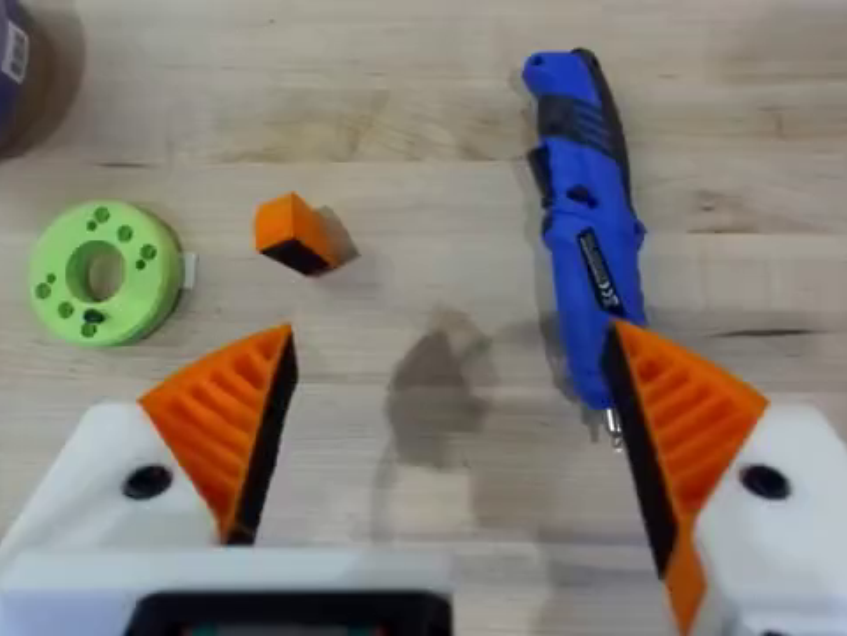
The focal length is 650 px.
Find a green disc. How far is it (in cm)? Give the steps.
Location: (104, 230)
Opposite edges: (30, 273), (182, 273)
Span in pixels = 182 - 30 = 152 px
Real span ≈ 9.0 cm
Depth = focal length × real span / span in pixels = 650 × 9.0 / 152 = 38.5 cm
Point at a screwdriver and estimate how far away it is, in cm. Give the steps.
Location: (579, 158)
Opposite edges: (551, 256), (643, 239)
Span in pixels = √((643 - 551)² + (256 - 239)²) = 94 px
Real span ≈ 5.1 cm
Depth = focal length × real span / span in pixels = 650 × 5.1 / 94 = 35.3 cm
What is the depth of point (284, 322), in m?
0.396
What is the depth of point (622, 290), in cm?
34.2
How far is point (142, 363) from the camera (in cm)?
40.0
